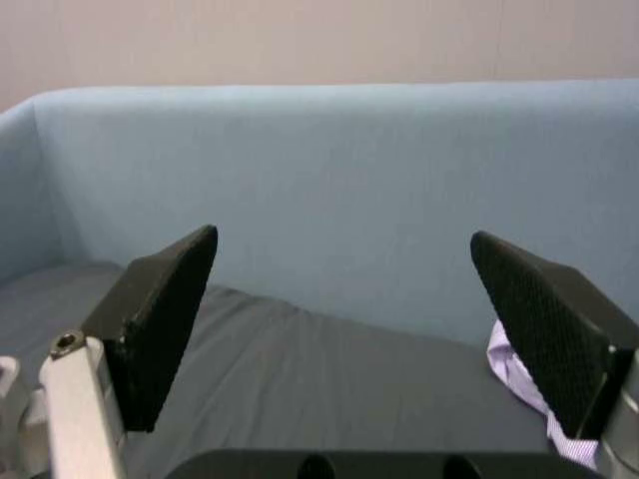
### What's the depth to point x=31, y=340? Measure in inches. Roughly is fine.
25 inches

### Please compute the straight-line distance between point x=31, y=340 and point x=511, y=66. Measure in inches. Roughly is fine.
41 inches

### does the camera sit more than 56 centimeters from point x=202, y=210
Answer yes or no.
yes

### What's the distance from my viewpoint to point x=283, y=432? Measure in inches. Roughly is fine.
17 inches

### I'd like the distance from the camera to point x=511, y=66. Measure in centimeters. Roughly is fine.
66 centimeters

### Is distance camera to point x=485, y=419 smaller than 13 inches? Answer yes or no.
no

